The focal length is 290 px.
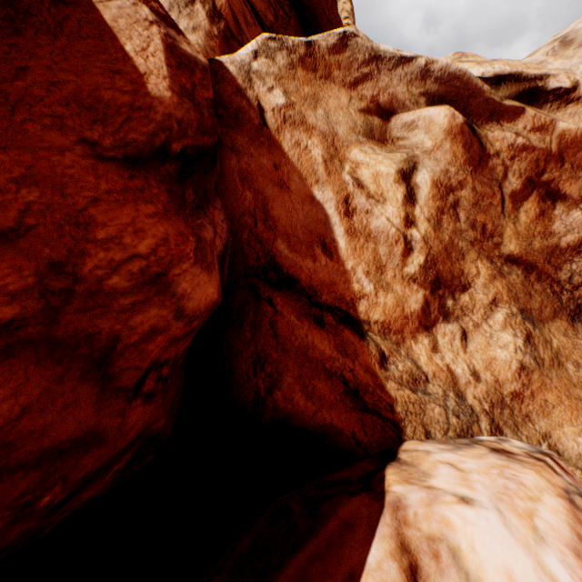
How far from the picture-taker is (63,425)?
2.53m

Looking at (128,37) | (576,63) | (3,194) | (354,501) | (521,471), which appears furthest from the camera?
(576,63)

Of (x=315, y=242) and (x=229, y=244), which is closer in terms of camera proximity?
(x=229, y=244)

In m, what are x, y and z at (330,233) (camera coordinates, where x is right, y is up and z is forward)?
(0.82, 1.20, 6.05)

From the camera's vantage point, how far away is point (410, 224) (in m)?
6.18

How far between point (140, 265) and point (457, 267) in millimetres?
6388

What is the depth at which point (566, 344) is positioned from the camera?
6.98m

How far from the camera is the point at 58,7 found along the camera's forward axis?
2713 millimetres

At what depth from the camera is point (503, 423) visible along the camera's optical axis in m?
6.25

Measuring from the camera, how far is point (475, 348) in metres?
6.43

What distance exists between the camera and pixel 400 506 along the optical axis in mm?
3730

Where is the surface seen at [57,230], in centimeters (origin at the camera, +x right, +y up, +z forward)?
(-178, 46, 223)

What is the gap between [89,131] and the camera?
2.58 m

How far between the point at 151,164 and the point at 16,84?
3.57 ft

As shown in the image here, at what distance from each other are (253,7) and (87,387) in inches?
471

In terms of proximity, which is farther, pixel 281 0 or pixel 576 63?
pixel 281 0

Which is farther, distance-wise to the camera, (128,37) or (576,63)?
(576,63)

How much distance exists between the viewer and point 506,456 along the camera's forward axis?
533 cm

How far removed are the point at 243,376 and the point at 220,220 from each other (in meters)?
2.79

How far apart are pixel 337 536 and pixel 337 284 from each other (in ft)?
13.1

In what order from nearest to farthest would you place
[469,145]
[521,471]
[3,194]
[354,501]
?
[3,194]
[354,501]
[521,471]
[469,145]

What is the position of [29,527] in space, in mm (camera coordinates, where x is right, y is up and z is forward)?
(-2474, -2242, 2754)

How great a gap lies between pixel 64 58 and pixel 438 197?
6.47m
